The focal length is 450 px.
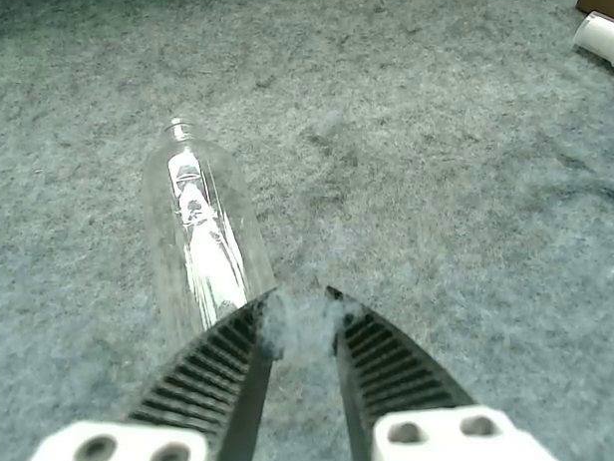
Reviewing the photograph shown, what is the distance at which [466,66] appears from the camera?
24.6 centimetres

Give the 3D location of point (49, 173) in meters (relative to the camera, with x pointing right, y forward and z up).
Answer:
(-0.124, 0.219, 0.028)

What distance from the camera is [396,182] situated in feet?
0.69

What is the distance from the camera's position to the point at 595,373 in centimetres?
16.9

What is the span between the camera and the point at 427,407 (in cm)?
8.6

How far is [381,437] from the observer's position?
7.6 cm

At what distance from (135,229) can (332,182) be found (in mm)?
92

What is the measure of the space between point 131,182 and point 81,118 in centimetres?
5.3

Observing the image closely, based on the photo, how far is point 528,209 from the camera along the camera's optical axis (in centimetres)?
20.3

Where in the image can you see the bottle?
[202,230]

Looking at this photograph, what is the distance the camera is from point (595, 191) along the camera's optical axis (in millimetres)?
206

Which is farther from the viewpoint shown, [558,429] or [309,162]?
[309,162]

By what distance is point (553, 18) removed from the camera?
0.862ft

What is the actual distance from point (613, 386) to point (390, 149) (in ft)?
0.44

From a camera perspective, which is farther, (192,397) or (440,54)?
(440,54)

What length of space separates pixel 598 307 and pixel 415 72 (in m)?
0.15

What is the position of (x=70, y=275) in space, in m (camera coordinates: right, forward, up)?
(-0.100, 0.193, -0.019)

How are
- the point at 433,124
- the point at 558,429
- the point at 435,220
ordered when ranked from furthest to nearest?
the point at 433,124, the point at 435,220, the point at 558,429
